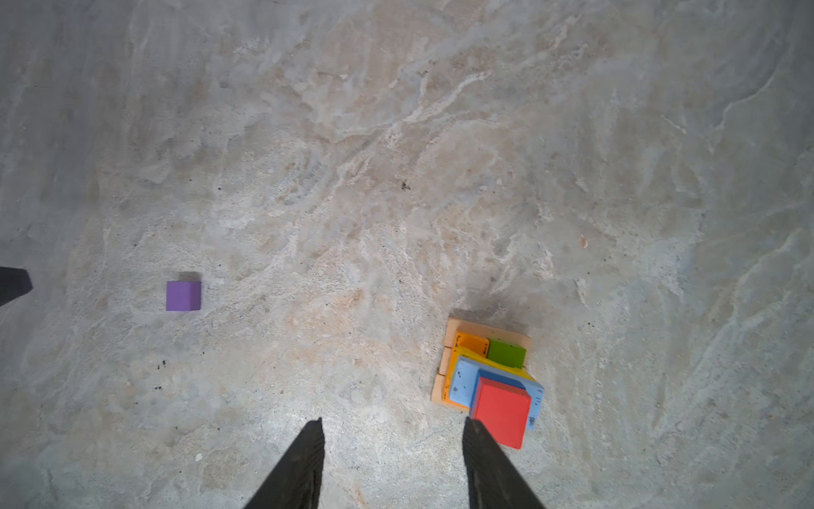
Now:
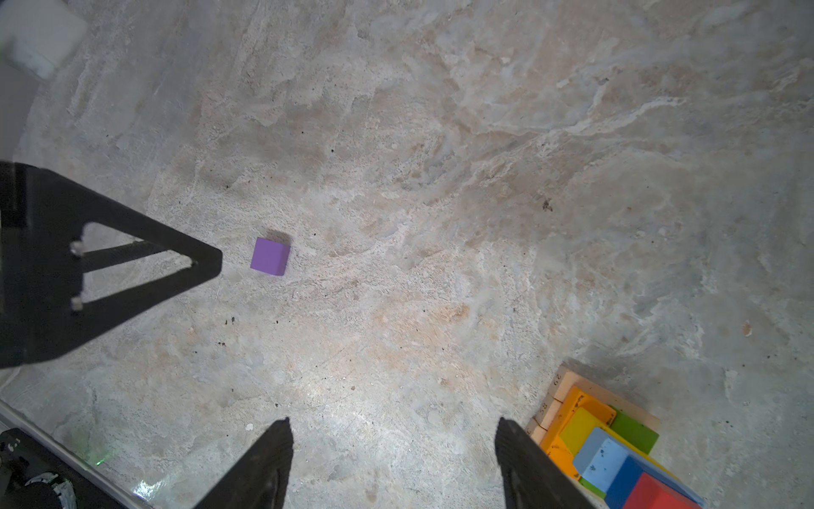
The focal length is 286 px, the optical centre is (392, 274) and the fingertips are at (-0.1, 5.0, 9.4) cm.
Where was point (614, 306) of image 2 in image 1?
[478, 254]
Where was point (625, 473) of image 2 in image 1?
[476, 384]
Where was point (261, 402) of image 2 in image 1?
[205, 431]
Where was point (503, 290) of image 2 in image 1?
[387, 267]
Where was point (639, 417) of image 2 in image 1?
[513, 341]
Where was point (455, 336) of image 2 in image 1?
[357, 319]
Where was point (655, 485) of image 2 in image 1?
[484, 382]
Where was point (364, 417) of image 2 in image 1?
[297, 415]
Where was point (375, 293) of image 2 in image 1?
[282, 301]
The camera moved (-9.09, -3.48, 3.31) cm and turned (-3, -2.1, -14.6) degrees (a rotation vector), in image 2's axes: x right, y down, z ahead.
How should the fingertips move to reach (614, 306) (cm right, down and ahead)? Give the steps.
In image 1: (478, 254)
Lens distortion: small
Corrected for the turn = (478, 254) rotated by (3, 2.1, 14.6) degrees = (494, 263)
Disparity in x = 494 - 614 = -120 px
Pixels from centre = 494 - 392 = 102 px
Depth = (focal length * move right - pixels from centre * move ahead) / disparity = (286 * (-9.09) - 102 * 3.31) / (-120) = (-2599.74 - 337.62) / (-120) = -2937.36 / (-120) = 24.5 cm
Right of the camera ≈ 19.2 cm
Down from the camera ≈ 2.6 cm
Offset = (right, down, depth) - fingertips = (19.2, 2.6, 24.5) - (-0.1, 5.0, 9.4) = (19.3, -2.4, 15.1) cm
Between the fingers? no
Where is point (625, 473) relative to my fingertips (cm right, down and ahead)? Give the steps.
In image 1: (476, 384)
Lens distortion: small
Corrected for the turn = (476, 384) rotated by (3, 2.1, 14.6) degrees = (457, 387)
Disparity in x = 457 - 625 = -168 px
Pixels from centre = 457 - 392 = 65 px
Depth = (focal length * move right - pixels from centre * move ahead) / disparity = (286 * (-9.09) - 65 * 3.31) / (-168) = (-2599.74 - 215.15) / (-168) = -2814.89 / (-168) = 16.8 cm
Right of the camera ≈ 13.8 cm
Down from the camera ≈ 10.9 cm
Offset = (right, down, depth) - fingertips = (13.8, 10.9, 16.8) - (-0.1, 5.0, 9.4) = (13.9, 5.9, 7.4) cm
Between the fingers? no
